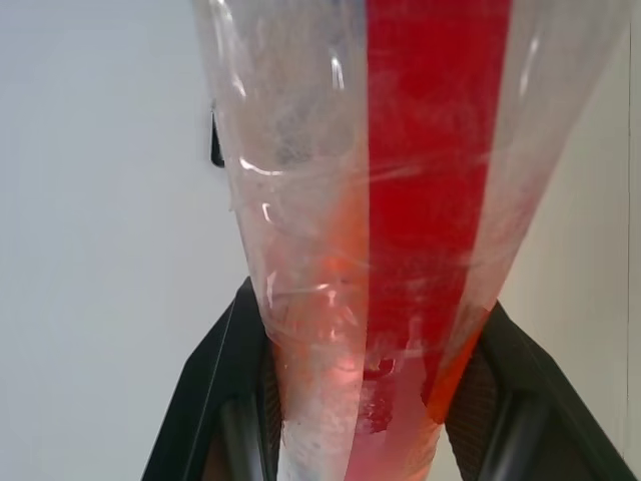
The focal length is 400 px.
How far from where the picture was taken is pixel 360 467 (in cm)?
8.0

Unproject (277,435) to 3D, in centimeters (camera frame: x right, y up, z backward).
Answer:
(-0.9, -3.7, -7.4)

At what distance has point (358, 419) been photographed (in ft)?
0.235

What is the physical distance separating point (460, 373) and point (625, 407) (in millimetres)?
190

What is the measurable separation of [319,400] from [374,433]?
0.013 meters

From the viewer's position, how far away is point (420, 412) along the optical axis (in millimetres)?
71

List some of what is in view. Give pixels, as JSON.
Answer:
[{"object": "bottle", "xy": [400, 200]}]

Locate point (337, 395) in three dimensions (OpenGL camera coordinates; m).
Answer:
(0.002, -0.027, -0.069)

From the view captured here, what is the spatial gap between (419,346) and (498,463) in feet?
0.075

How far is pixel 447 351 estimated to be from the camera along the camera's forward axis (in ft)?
0.215

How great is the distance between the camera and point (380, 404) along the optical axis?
0.069m

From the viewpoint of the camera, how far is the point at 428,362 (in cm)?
6.5

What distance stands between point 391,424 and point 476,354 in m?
0.021

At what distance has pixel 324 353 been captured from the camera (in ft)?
0.217

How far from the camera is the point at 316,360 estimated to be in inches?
2.64
